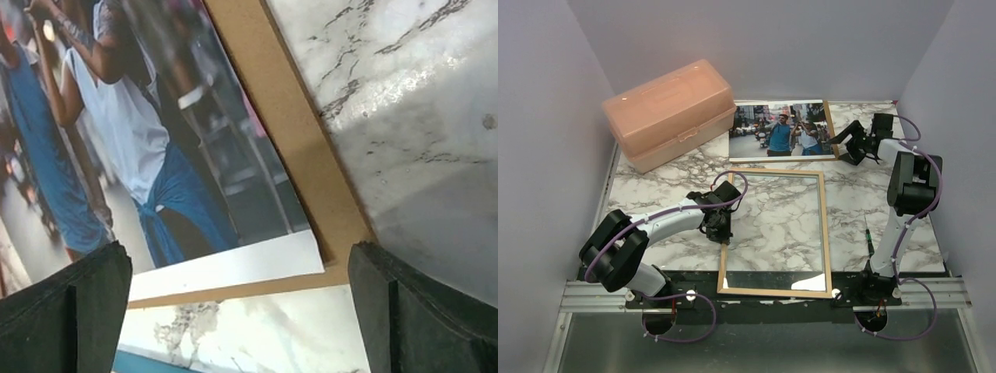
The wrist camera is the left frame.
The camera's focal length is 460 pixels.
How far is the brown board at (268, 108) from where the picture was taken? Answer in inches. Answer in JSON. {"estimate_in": 6.3}
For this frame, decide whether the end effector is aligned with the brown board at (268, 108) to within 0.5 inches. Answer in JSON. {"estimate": false}
